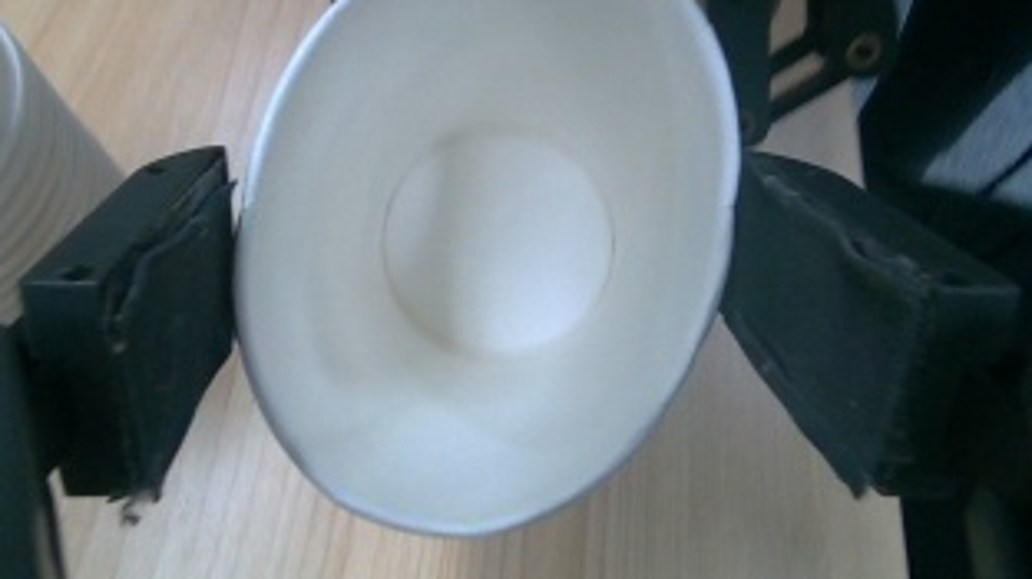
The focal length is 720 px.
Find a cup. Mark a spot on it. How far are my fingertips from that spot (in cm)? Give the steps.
Where the fingertips would meet: pixel (498, 253), depth ≈ 11.4 cm
Cup: pixel (487, 229), depth ≈ 12.4 cm
Ahead = object depth - fingertip depth = 12.4 - 11.4 = 1.0 cm
Right of the fingertips ≈ -0.1 cm
Down from the fingertips ≈ -0.3 cm
Straight-line distance = √(ahead² + right² + down²) = √(1.0² + (-0.1)² + (-0.3)²) = 1.0 cm
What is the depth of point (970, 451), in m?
0.07
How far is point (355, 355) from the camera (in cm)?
11.0
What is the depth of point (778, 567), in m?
0.20
